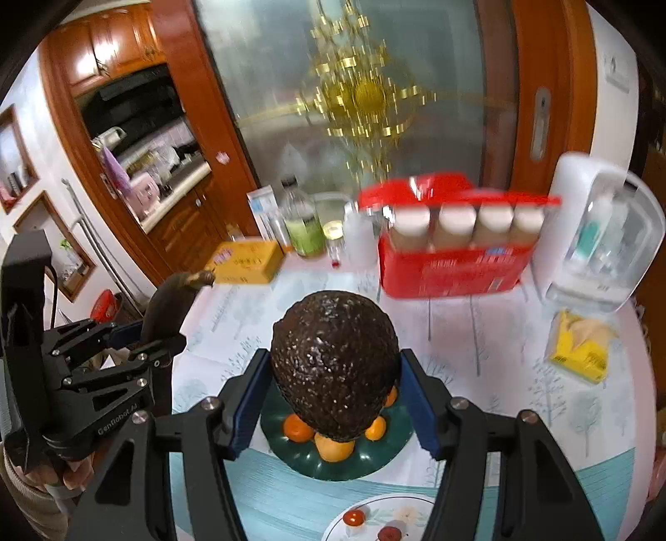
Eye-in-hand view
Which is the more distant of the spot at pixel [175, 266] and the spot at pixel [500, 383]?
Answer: spot at pixel [175, 266]
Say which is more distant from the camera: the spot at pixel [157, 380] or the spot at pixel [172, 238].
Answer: spot at pixel [172, 238]
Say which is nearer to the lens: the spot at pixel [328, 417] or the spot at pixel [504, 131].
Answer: spot at pixel [328, 417]
